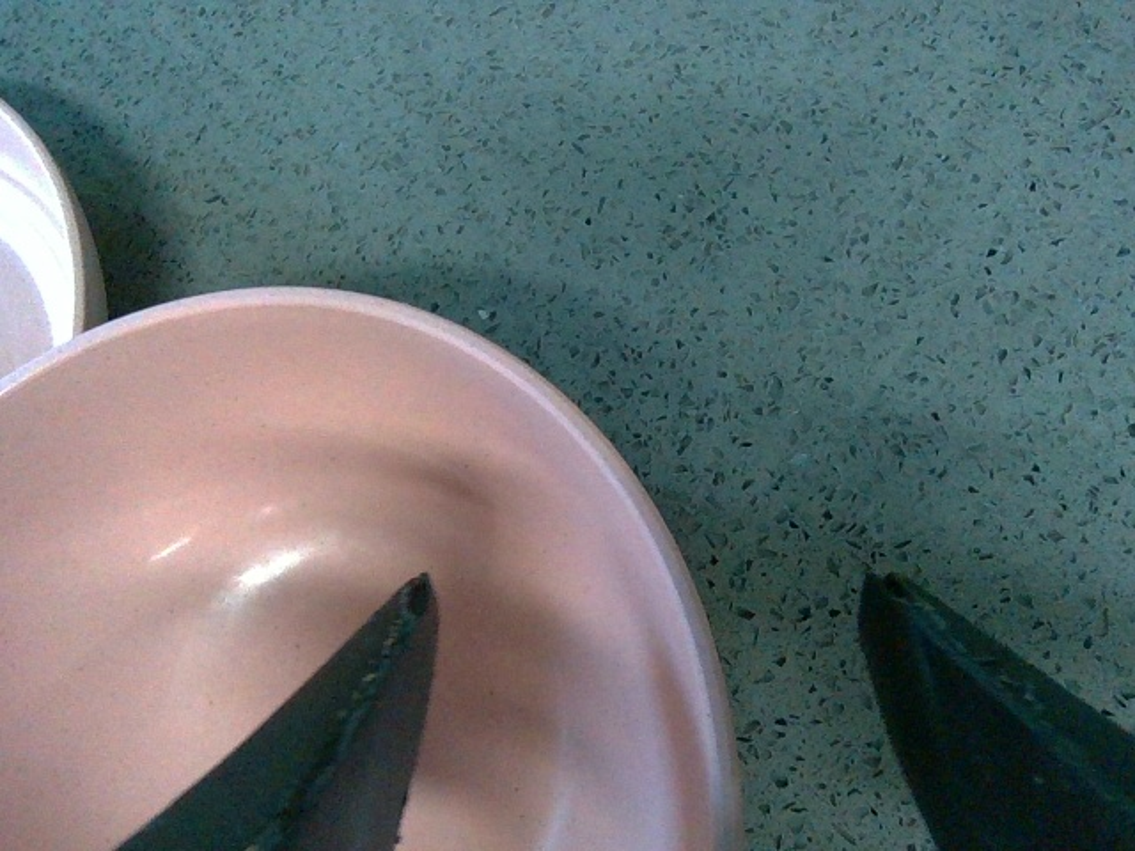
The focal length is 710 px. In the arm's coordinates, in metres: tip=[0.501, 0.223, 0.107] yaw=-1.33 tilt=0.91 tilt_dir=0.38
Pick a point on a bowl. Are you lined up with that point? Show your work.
Bowl: at (234, 465)
Spot straight below the gripper: (624, 592)
Error right in the image ≈ -0.074 m
Error up in the image ≈ 0.025 m
Image right, in the arm's axes = (cos(yaw), sin(yaw)) = (cos(-1.33), sin(-1.33)) = (0.238, -0.971)
Image up, in the arm's axes = (-sin(yaw), cos(yaw)) = (0.971, 0.238)
Move = error right × image right + error up × image up = -0.074 × (0.238, -0.971) + 0.025 × (0.971, 0.238) = (0.007, 0.078) m
Goal = tip + move = (0.501, 0.223) + (0.007, 0.078) = (0.508, 0.301) m
Length of the move = √(0.007² + 0.078²) = 0.078 m
Lined up (within 0.02 m)? 0.078 ≥ 0.02, so no
